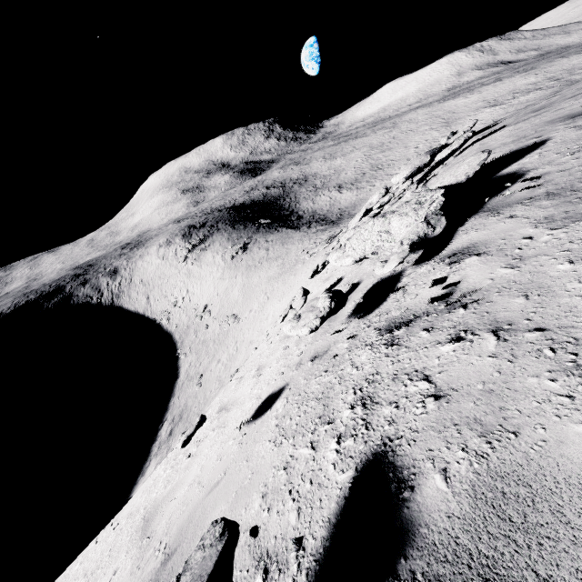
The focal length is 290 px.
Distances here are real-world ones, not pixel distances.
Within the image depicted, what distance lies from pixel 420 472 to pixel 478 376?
653 millimetres

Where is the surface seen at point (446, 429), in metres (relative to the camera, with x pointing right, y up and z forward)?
(0.84, -0.75, 1.57)

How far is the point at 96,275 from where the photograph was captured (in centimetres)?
6875

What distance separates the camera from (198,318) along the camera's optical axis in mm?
52094

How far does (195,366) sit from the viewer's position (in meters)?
41.8

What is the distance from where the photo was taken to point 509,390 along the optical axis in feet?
5.05

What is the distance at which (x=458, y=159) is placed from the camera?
810 cm

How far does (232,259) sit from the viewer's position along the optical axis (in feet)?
188

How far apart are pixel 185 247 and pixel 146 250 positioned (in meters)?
13.0

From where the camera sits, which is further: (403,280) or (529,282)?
(403,280)

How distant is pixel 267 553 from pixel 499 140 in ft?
29.6

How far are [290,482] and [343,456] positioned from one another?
540 mm

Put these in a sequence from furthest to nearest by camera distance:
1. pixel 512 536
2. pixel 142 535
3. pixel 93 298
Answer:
pixel 93 298 → pixel 142 535 → pixel 512 536

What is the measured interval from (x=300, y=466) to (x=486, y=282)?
7.09ft

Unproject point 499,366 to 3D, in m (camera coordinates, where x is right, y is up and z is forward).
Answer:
(1.22, -0.44, 1.70)

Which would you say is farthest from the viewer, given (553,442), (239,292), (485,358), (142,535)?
(239,292)

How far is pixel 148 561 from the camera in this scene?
9.78ft

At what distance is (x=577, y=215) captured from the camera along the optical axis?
2650 mm

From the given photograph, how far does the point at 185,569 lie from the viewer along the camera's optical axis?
139 cm

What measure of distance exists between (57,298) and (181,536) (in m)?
80.0

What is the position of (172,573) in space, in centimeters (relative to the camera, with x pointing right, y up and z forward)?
(-101, -240, 247)

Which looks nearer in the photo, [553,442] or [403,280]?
[553,442]

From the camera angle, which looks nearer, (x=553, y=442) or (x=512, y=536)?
(x=512, y=536)
